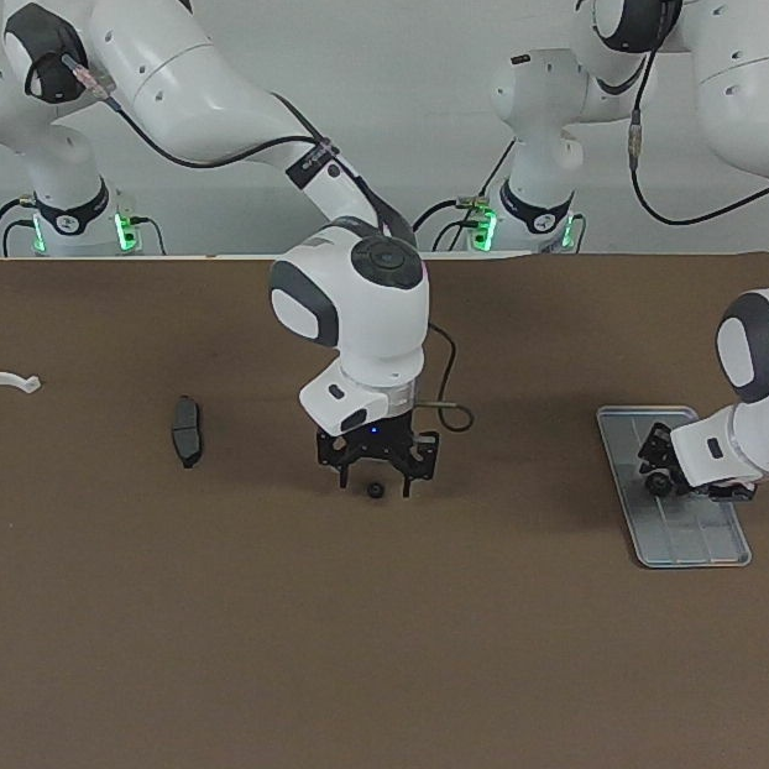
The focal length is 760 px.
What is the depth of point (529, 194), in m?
1.287
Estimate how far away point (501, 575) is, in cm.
92.5
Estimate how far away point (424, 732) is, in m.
0.818
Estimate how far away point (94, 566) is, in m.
0.922
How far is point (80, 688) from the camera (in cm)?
84.0
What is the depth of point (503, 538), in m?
0.955
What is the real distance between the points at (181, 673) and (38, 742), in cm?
16.1
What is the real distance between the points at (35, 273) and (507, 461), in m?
0.785
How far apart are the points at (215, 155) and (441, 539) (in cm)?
52.9
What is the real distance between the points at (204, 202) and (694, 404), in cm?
129.6
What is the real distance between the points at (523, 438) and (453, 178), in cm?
107.7
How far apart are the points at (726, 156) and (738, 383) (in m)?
0.230
